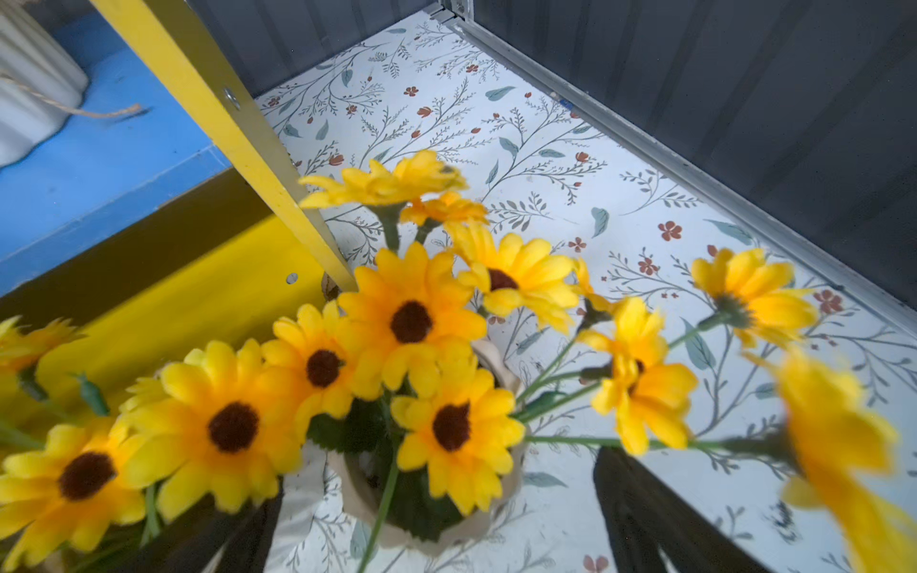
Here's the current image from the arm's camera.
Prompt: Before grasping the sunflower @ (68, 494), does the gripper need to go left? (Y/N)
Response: Y.

